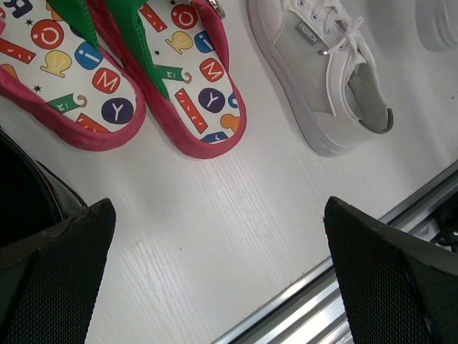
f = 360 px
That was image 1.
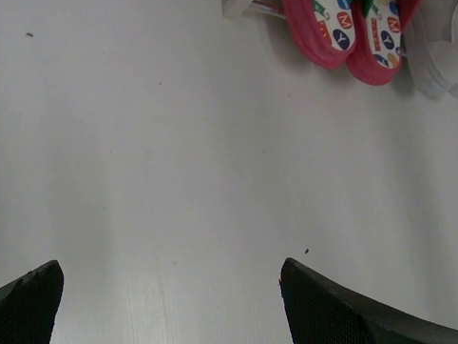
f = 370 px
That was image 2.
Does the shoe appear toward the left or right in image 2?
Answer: right
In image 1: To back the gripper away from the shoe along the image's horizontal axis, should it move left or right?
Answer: right
